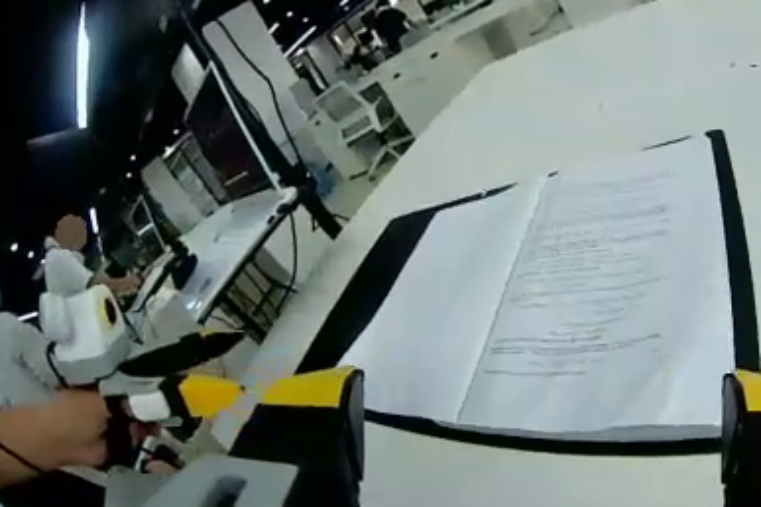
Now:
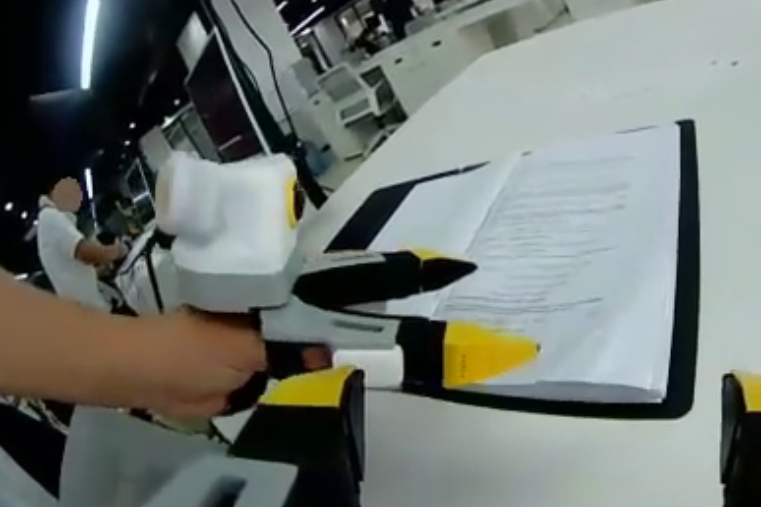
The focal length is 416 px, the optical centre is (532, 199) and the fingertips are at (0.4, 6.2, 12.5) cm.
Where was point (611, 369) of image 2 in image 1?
[682, 409]
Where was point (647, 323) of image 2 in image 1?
[712, 356]
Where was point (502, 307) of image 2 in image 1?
[556, 348]
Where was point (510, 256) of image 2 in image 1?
[554, 291]
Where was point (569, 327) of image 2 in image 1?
[633, 366]
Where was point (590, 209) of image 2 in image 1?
[633, 235]
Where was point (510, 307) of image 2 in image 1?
[564, 347]
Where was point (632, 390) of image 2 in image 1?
[702, 427]
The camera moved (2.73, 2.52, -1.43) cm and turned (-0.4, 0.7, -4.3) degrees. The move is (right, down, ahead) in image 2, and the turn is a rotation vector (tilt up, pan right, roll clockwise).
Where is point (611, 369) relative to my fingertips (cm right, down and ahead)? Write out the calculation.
Same point in image 1: (682, 409)
Lens distortion: too large to triangulate
Estimated depth ≈ 21.4 cm
Right of the camera ≈ 4.4 cm
Down from the camera ≈ 9.5 cm
From the fingertips = (right, down, depth) - fingertips = (4.4, 9.5, 21.4) - (0.4, 6.2, 12.5) = (4.0, 3.3, 8.9) cm
If I closed now, would that point be between the fingertips? no
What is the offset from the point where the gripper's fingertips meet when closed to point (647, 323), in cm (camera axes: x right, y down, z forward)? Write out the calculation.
Same point in image 1: (712, 356)
Lens distortion: too large to triangulate
Estimated depth ≈ 23.2 cm
Right of the camera ≈ 6.8 cm
Down from the camera ≈ 7.4 cm
From the fingertips = (right, down, depth) - fingertips = (6.8, 7.4, 23.2) - (0.4, 6.2, 12.5) = (6.4, 1.2, 10.7) cm
If I closed now, would that point be between the fingertips? no
